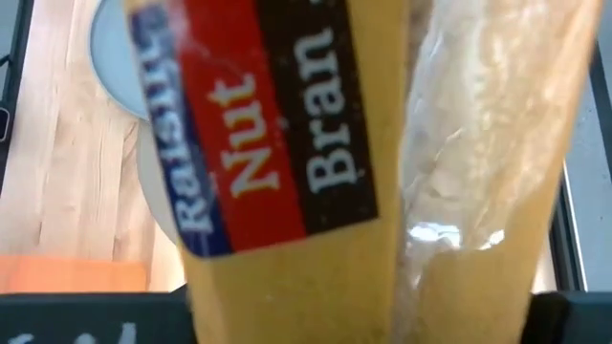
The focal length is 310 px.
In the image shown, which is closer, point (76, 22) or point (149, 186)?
point (149, 186)

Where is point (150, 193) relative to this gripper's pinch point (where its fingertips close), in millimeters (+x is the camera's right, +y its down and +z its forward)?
(-211, 6, 298)

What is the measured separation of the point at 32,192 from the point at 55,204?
3.7 centimetres

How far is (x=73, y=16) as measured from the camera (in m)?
0.459

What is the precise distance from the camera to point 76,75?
0.440 m

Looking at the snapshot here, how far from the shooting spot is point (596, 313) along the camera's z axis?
3.6 centimetres

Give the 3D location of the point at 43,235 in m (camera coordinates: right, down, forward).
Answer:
(-0.329, 0.076, 0.391)

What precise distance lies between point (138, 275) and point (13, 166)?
0.734 ft

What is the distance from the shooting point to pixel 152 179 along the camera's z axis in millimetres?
411

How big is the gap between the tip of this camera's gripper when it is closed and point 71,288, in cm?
41.7

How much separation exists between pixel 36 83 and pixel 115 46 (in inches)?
4.76

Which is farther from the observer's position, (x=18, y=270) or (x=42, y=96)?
(x=42, y=96)

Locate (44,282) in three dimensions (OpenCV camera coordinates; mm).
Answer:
(-317, 131, 378)

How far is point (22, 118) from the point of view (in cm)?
42.2

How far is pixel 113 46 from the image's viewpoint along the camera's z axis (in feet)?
1.435

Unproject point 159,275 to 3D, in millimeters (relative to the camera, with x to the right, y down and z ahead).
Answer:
(-180, 125, 386)

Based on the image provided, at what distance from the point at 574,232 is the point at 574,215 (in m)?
0.026

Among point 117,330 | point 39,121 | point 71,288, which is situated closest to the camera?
point 117,330

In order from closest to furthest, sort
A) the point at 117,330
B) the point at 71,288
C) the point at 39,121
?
the point at 117,330, the point at 71,288, the point at 39,121

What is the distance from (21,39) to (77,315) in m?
0.598

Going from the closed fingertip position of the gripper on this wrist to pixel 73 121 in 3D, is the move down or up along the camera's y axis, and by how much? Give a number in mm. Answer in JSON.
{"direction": "up", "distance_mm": 92}

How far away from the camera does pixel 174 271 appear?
0.388 metres

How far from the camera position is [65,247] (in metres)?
0.389

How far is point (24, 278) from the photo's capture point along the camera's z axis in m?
0.378

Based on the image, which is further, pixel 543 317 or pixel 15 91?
pixel 15 91

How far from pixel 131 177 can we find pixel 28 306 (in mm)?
424

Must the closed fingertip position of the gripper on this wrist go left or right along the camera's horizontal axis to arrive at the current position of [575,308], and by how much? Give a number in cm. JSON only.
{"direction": "right", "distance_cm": 2.2}
